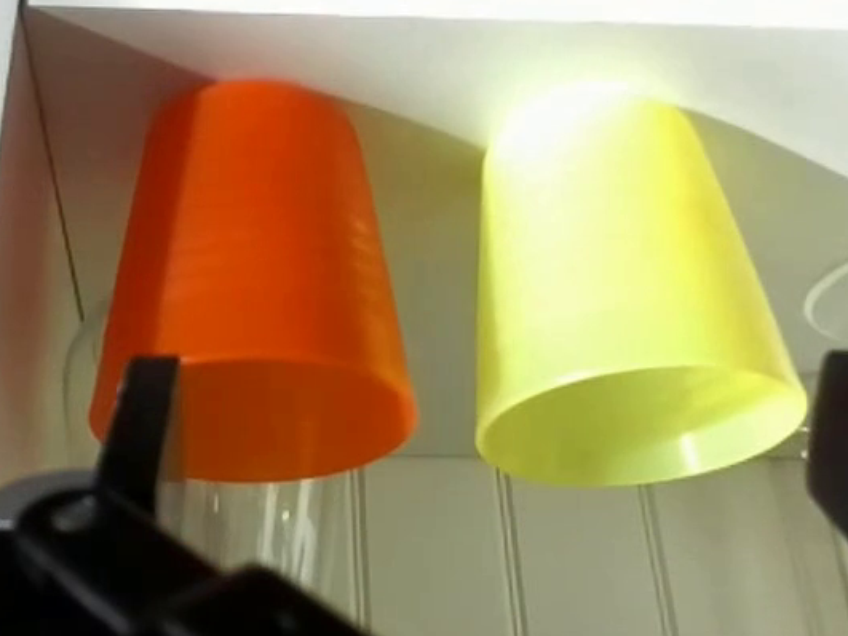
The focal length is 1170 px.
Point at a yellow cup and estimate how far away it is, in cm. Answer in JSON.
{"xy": [614, 270], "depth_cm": 26.7}
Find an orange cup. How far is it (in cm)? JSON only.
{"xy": [261, 264], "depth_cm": 25.7}
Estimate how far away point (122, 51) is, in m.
0.288
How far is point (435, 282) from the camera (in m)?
0.386
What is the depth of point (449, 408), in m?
0.474
